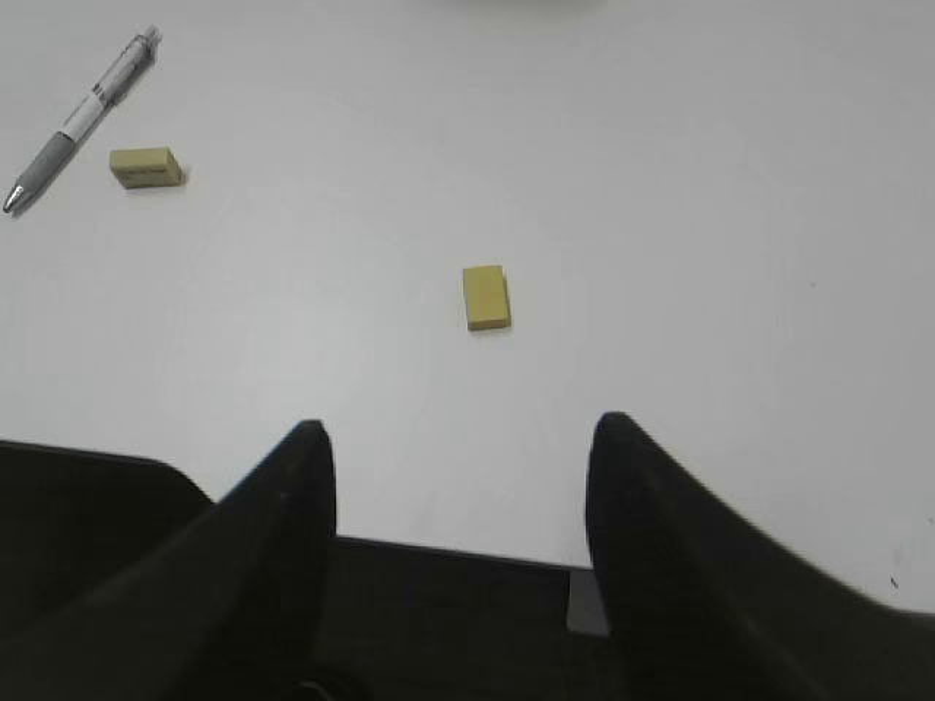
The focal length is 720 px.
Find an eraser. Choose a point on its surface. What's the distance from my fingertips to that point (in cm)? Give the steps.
Where the fingertips would meet: at (463, 473), depth ≈ 12.1 cm
Eraser: at (485, 284), depth ≈ 37.2 cm
Forward = object depth - fingertip depth = 37.2 - 12.1 = 25.1 cm
Right of the fingertips ≈ 0.9 cm
Down from the fingertips ≈ -4.6 cm
Distance = √(forward² + right² + down²) = √(25.1² + 0.9² + (-4.6)²) = 25.5 cm
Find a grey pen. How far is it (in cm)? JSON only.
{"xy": [138, 54], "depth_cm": 44.1}
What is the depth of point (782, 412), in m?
0.355
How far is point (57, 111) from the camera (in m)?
0.431
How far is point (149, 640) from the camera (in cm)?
6.3
